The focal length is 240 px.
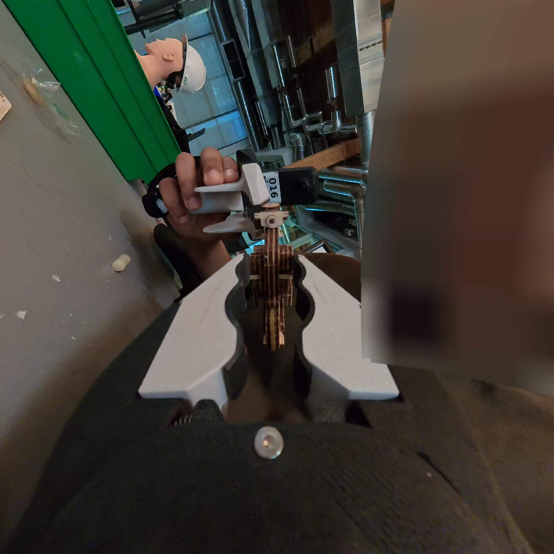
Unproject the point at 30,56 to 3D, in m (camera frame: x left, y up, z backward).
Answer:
(0.263, 0.235, -0.253)

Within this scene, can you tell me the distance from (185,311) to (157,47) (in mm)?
1799

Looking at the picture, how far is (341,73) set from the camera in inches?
95.12

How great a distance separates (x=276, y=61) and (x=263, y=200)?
4882 millimetres

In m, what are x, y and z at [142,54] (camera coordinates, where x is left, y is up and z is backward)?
(2.656, 4.388, -4.728)

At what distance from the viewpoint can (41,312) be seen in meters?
0.117

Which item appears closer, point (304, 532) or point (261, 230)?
point (304, 532)

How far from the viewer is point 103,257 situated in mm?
203

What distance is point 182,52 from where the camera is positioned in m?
1.302

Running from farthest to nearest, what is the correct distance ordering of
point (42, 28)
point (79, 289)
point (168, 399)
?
point (42, 28) → point (79, 289) → point (168, 399)

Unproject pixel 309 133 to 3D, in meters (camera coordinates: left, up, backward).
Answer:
(-0.512, 2.298, -3.889)

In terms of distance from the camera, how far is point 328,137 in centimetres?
367.2

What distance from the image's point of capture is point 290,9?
3.547m

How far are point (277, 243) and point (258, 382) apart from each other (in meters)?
0.183

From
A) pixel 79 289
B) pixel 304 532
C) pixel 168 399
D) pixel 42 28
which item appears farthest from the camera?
pixel 42 28

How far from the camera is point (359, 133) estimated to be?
8.522 ft

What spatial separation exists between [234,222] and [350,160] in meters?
3.575

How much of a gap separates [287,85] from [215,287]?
201.61 inches

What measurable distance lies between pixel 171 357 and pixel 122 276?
0.188 m

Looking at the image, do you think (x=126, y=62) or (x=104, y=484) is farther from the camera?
(x=126, y=62)

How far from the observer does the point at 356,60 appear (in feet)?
7.205

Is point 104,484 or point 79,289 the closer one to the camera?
point 104,484

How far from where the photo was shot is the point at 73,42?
28.2cm
